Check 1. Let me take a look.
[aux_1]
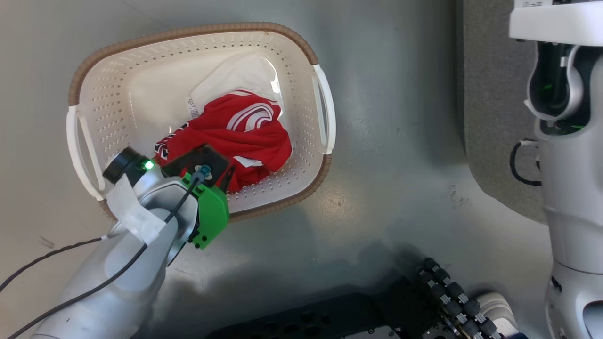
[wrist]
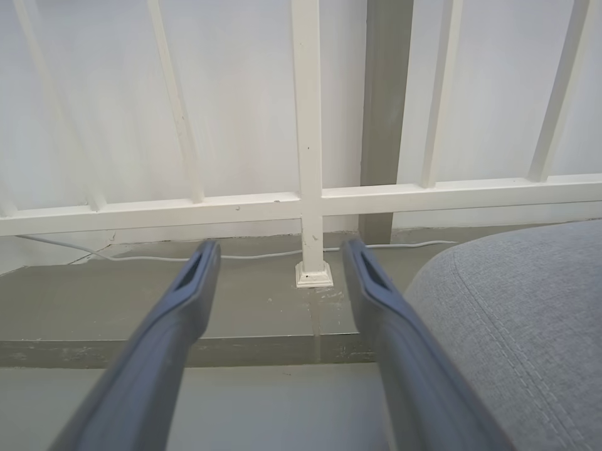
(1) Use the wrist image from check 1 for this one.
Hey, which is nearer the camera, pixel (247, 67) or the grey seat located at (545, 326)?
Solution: the grey seat located at (545, 326)
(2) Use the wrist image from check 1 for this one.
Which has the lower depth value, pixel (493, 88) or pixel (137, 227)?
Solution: pixel (137, 227)
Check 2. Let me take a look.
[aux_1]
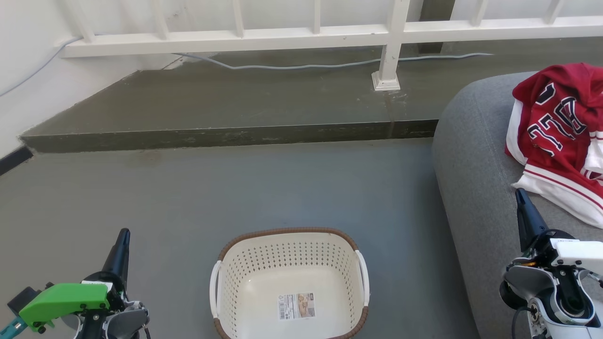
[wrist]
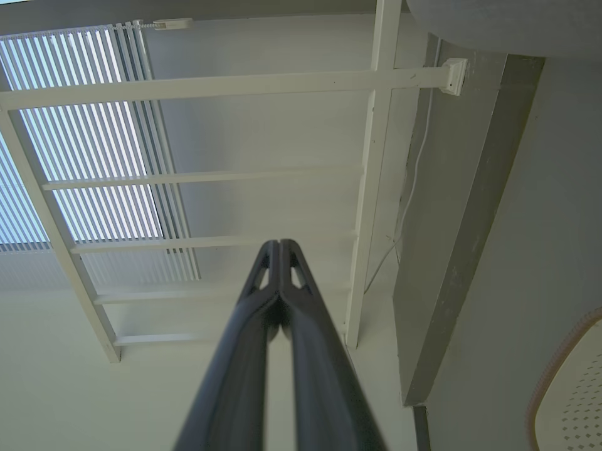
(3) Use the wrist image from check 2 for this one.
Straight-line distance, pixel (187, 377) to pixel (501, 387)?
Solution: about 97.9 cm
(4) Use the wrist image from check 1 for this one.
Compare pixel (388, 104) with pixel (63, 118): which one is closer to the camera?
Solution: pixel (63, 118)
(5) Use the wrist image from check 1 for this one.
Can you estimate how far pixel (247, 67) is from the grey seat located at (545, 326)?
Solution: about 67.6 cm
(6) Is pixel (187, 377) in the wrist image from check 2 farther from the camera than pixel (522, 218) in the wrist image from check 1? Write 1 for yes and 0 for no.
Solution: 1
